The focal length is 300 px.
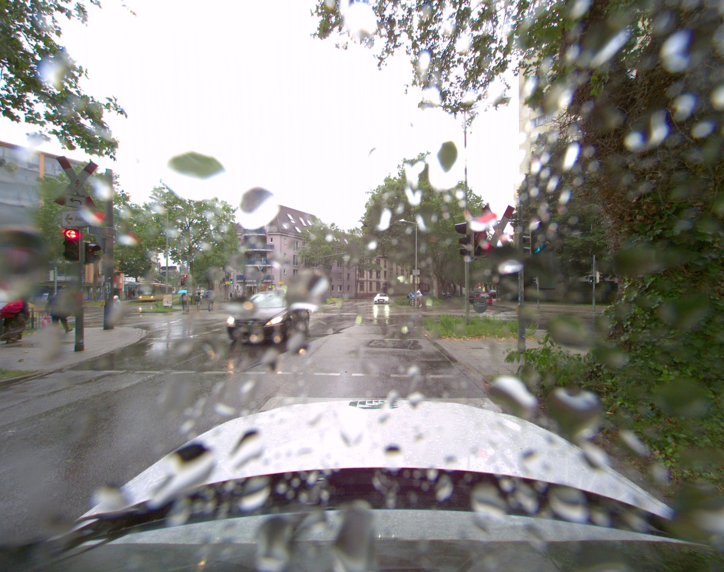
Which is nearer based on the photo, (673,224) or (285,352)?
(285,352)

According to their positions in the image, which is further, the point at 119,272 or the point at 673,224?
the point at 673,224

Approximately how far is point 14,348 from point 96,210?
4706 millimetres

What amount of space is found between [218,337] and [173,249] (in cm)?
2933

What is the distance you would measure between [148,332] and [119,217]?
18.4ft

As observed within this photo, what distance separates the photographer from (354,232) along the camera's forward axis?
2604 inches

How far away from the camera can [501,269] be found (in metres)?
40.0

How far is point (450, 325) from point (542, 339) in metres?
2.80

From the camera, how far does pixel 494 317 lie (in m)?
11.2

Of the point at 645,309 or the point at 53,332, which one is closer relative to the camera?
the point at 53,332

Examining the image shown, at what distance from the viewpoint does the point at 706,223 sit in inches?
894

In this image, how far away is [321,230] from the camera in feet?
178

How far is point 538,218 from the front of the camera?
21.8 ft

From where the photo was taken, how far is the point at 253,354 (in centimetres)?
861

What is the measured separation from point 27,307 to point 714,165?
15786 millimetres

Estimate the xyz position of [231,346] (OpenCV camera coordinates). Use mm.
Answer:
(-3676, 1679, 8370)

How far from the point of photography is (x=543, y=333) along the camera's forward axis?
399 inches

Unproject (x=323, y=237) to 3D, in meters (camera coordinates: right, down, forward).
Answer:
(-6.78, -8.48, 52.47)

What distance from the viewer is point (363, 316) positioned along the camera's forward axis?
1625cm

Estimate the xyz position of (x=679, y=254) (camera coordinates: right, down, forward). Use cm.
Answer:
(2568, -252, 2326)

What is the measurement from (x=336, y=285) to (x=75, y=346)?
58546 mm

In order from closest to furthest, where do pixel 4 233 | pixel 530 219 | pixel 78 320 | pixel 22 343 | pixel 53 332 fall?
pixel 530 219 → pixel 78 320 → pixel 22 343 → pixel 53 332 → pixel 4 233

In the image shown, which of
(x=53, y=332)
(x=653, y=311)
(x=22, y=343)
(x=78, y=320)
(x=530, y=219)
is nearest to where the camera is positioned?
(x=530, y=219)
